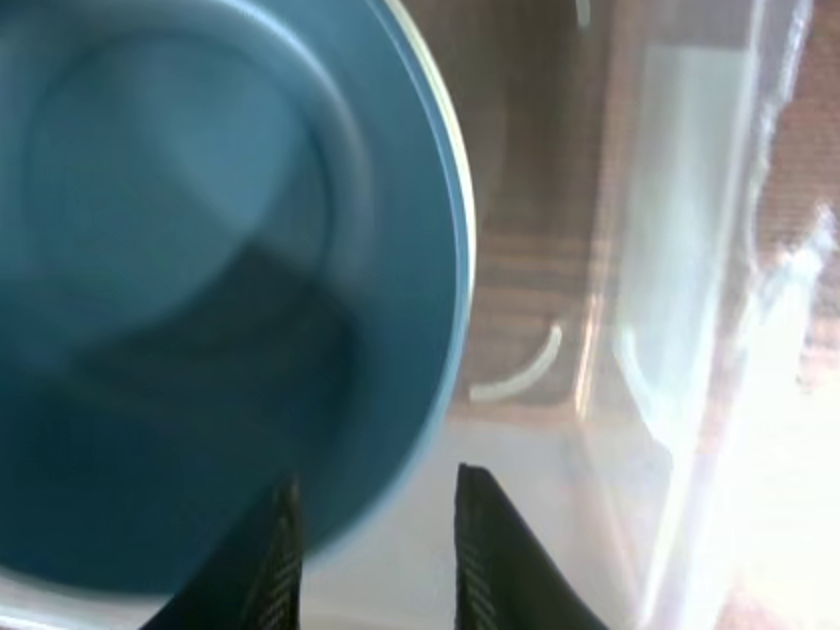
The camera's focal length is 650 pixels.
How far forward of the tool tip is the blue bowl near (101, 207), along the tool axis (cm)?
11.3 centimeters
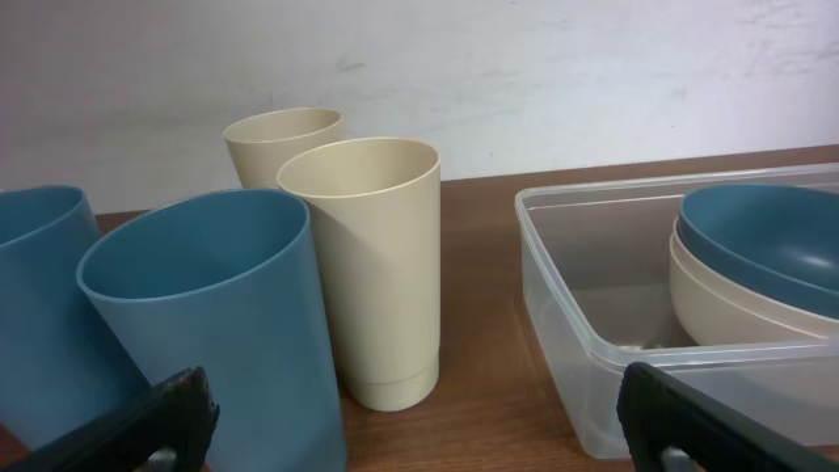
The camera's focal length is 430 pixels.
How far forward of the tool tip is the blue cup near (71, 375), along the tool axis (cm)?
9.0 centimeters
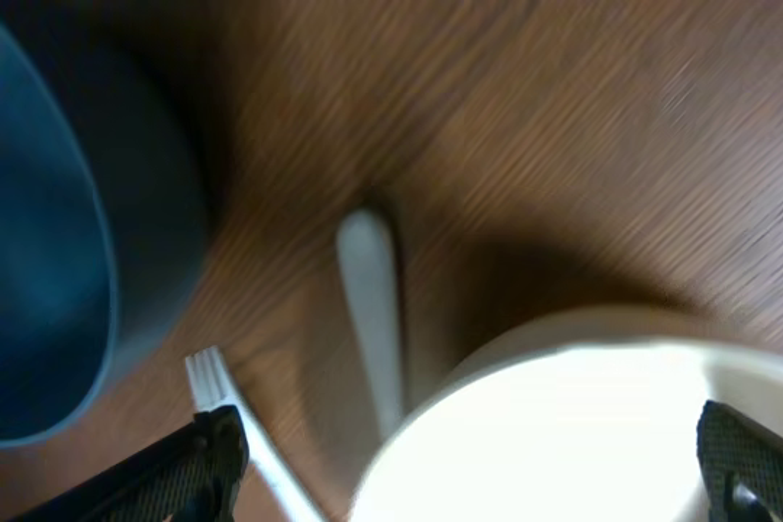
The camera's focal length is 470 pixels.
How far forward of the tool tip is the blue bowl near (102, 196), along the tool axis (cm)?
4.9 centimeters
